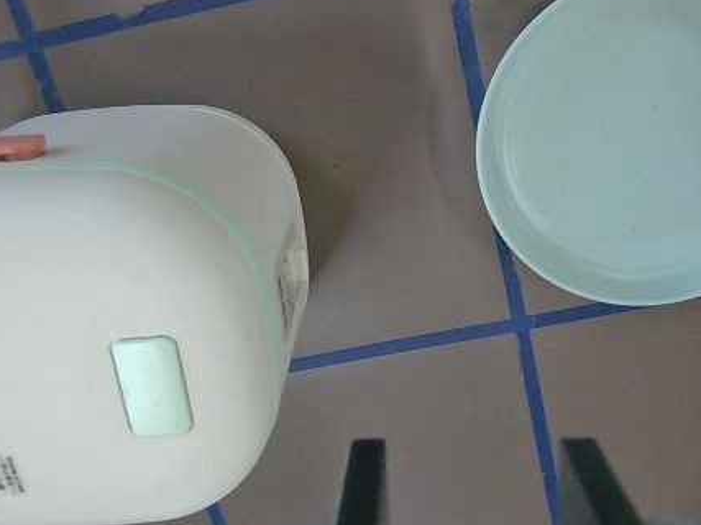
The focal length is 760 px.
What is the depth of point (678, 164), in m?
0.444
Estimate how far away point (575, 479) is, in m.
0.144
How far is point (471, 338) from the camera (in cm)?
49.6
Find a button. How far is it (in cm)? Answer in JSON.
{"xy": [146, 365], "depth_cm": 29.2}
